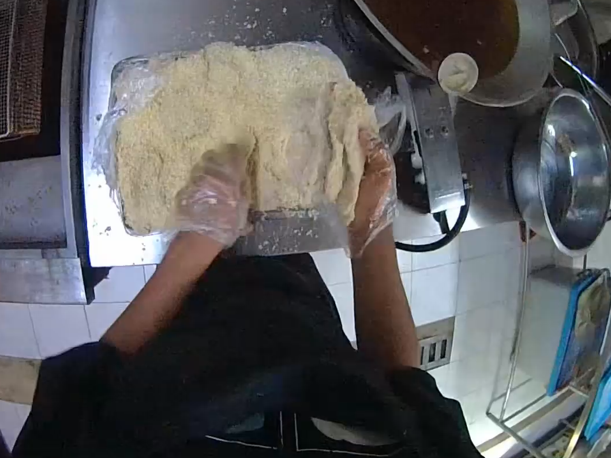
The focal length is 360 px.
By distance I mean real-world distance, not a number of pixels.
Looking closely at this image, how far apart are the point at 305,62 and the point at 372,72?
165 millimetres

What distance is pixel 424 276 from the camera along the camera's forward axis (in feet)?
5.388

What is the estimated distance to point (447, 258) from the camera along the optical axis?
1631mm

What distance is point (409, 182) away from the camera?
652mm

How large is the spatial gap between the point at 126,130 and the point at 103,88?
4.74 inches

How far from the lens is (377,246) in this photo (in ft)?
1.459

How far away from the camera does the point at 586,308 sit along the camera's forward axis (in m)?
1.431

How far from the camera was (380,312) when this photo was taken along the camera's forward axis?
1.465 feet

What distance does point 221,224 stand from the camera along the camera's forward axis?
422 mm

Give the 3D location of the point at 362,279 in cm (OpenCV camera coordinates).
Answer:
(7.4, 6.5, 45.4)

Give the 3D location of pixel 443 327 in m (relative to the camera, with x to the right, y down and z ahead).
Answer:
(0.729, 0.521, 1.716)

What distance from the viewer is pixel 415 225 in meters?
0.673

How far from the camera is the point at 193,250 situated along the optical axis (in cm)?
41.2

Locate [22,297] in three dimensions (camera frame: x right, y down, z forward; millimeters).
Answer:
(-462, 130, 447)

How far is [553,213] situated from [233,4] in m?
0.898

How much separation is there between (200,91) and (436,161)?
0.406 m

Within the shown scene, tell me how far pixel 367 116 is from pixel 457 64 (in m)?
0.127

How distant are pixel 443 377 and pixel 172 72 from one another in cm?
191.4
